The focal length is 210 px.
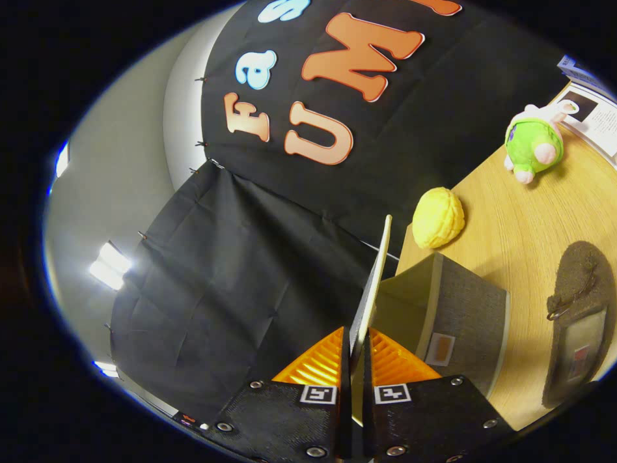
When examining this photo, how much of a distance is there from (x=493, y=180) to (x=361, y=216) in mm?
695

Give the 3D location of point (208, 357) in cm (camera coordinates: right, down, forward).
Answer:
(-55.5, 69.3, 80.7)

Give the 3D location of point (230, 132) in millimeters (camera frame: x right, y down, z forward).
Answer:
(-452, -602, 989)

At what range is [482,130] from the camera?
1.324 ft

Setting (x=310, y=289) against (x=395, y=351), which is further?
(x=310, y=289)

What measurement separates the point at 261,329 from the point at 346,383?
951 millimetres

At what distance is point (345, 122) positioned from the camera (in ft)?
2.177

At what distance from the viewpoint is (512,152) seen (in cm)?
21.8

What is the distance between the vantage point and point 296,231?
1067mm

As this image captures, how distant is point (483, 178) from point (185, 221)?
1.368m

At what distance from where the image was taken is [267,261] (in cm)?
100.1

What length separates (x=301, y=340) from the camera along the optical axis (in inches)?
33.89

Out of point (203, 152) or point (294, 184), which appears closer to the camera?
point (294, 184)

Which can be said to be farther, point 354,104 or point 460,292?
point 354,104

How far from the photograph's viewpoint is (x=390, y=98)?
19.80 inches

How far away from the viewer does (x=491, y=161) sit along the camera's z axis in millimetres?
384

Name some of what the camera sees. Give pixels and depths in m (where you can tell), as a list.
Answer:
- storage box (455, 321): 0.162 m
- wooden table (520, 223): 0.242 m
- dark shoe (578, 321)
- yellow toy (437, 217): 0.434 m
- green plush (533, 144)

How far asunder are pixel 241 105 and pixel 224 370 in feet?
4.717
